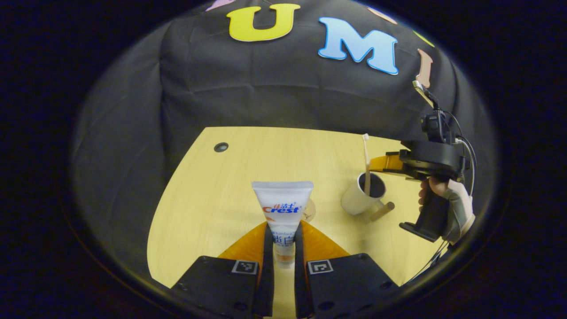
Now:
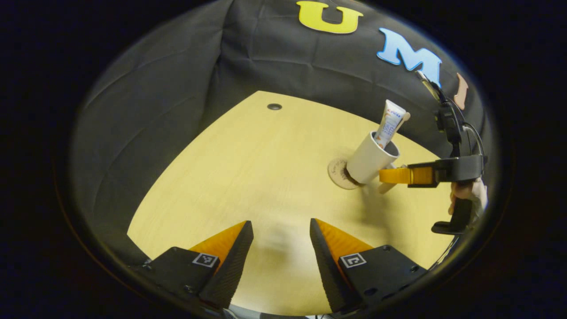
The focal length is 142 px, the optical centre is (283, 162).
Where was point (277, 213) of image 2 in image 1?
hidden
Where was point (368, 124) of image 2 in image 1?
[321, 135]
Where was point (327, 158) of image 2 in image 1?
hidden
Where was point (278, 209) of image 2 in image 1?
hidden
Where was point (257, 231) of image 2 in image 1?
hidden
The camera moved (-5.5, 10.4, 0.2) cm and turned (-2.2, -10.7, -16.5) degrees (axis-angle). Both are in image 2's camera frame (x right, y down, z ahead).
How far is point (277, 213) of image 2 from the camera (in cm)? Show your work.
Same point in image 1: hidden, so can't triangulate
Depth ~ 23.6 cm
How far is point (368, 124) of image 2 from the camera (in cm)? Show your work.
Same point in image 1: (321, 135)
Lens distortion: too large to triangulate
Depth ~ 47.2 cm
